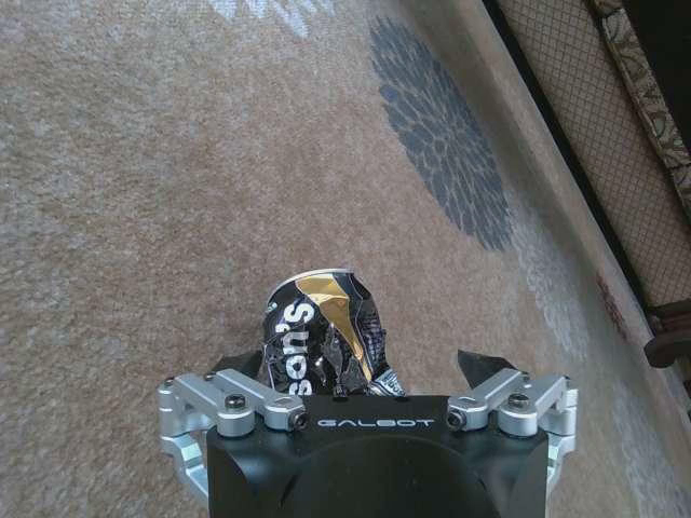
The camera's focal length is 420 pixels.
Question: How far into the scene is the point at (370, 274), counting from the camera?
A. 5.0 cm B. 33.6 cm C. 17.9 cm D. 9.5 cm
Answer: B.

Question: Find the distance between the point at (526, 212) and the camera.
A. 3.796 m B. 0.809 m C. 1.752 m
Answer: B.

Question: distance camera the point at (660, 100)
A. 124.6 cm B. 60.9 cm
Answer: A.

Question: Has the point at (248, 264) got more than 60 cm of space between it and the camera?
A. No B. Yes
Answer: A.

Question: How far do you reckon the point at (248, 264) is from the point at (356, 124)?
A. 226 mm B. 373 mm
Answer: A.

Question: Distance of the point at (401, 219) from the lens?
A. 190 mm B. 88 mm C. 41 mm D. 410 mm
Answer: D.

